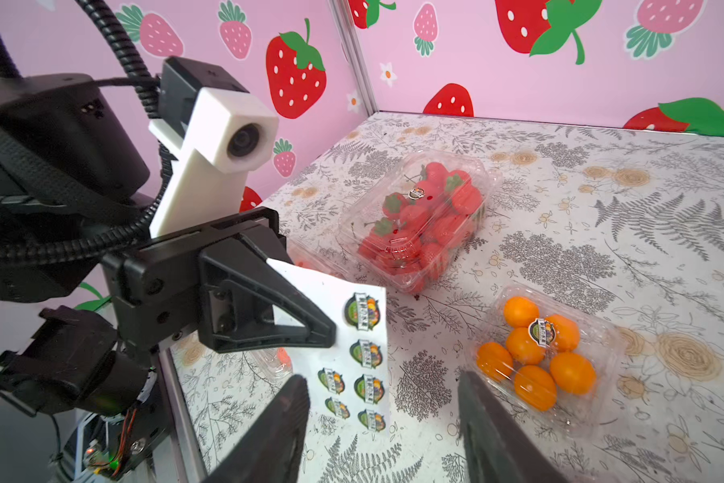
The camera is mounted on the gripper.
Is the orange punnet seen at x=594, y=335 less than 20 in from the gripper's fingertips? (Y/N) Y
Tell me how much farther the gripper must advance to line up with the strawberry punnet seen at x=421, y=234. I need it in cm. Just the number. 24.6
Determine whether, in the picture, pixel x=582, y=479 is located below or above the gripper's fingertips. below
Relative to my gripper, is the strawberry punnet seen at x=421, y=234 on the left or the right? right
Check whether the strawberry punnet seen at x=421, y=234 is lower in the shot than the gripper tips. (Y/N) N
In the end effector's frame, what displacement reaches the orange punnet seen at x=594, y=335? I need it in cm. right 20.7; down 11.1; forward 13.6
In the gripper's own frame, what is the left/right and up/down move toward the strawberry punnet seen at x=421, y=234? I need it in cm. right 4.8; down 6.3
